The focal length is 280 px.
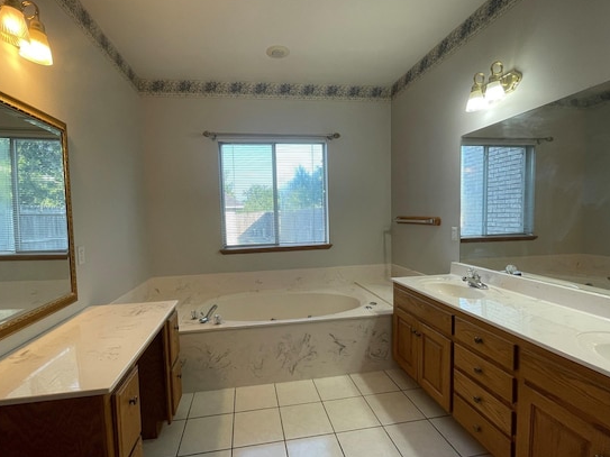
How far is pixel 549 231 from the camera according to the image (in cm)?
172

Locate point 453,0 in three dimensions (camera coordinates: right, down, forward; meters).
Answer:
(0.92, -1.42, 1.85)

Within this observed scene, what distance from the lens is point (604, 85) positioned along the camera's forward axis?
4.47ft

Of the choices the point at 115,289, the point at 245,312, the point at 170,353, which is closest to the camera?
the point at 170,353

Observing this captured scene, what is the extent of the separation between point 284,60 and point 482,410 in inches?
107

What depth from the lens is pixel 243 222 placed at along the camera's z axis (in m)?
2.97

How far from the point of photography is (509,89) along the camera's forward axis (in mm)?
1786

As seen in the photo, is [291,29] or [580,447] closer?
[580,447]

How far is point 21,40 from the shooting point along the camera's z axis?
3.43ft

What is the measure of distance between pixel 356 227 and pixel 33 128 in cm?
271

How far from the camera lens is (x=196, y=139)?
2.79 metres

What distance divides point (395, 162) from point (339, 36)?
1.41m

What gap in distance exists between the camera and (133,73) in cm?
245

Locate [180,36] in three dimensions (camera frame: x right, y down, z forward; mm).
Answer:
(-914, -1393, 2031)

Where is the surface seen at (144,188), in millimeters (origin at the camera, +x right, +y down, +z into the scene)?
(-1561, -387, 2645)

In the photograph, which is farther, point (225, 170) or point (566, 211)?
point (225, 170)

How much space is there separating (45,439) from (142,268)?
6.12 feet

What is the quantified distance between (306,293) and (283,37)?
7.40 ft

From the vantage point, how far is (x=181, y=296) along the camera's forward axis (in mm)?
2712

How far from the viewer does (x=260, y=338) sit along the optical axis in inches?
81.3

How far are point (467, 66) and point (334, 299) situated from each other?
7.25ft

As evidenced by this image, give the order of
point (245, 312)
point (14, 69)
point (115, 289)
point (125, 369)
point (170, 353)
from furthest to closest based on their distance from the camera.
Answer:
point (245, 312), point (115, 289), point (170, 353), point (14, 69), point (125, 369)
